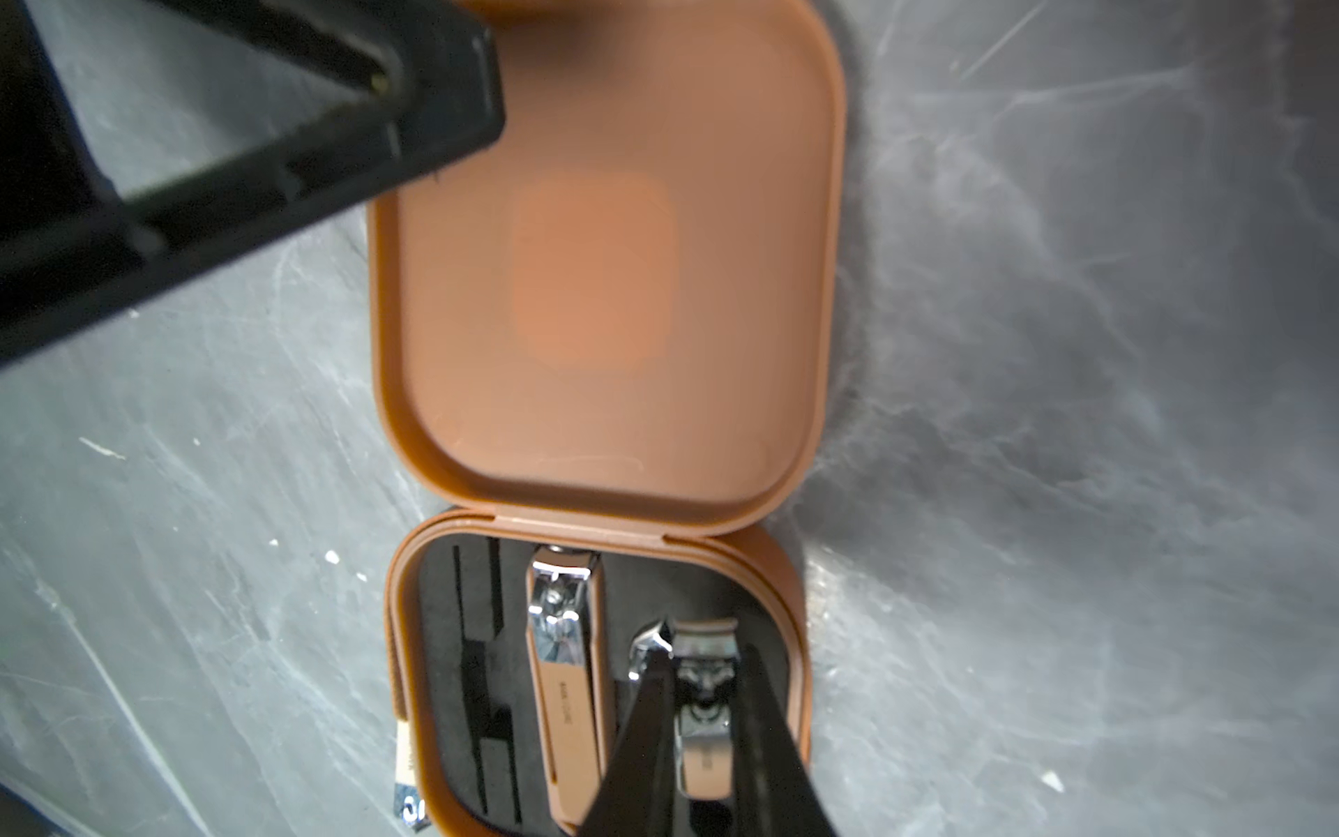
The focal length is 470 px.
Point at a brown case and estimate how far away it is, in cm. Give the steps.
Position in the image: (602, 271)
Edge pixels: (381, 417), (822, 417)
Apparent size = 822 − 381 = 441 px
Physical size ≈ 10.9 cm
Depth = focal length × physical size / apparent size = 470 × 10.9 / 441 = 11.6 cm
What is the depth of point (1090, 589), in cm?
10.9
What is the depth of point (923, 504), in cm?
11.1
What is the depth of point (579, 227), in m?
0.109
